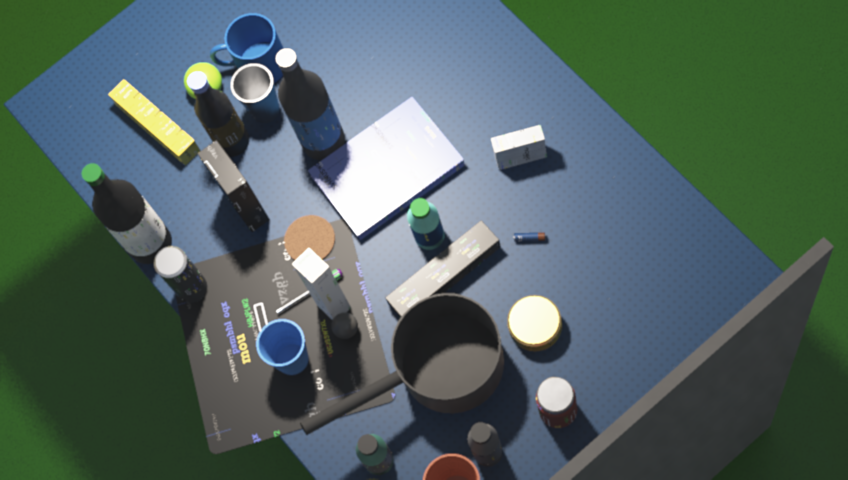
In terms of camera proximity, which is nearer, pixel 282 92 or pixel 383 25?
pixel 282 92

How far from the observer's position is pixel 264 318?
8.128 feet

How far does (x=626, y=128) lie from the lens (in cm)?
251.8

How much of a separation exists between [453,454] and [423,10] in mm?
816

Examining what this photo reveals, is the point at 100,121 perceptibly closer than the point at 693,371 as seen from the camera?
No

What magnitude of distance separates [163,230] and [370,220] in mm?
343

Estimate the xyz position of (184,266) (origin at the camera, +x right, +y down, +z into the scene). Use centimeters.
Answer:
(-37.7, 4.2, 238.5)

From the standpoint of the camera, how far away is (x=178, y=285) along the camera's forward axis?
7.934 ft

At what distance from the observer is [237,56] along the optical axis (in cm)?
254.5

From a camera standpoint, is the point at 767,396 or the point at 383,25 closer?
the point at 383,25

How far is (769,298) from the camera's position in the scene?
216.1 centimetres

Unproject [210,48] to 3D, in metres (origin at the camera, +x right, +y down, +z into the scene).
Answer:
(-0.377, -0.338, 2.674)

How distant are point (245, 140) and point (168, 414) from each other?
3.232 ft

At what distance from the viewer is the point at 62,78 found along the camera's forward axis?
269.1cm

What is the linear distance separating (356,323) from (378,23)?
1.838ft

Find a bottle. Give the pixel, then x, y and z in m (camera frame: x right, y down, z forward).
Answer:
[218,116], at (-0.334, -0.201, 2.459)

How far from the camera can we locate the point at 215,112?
96.49 inches

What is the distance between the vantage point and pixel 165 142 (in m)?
2.570
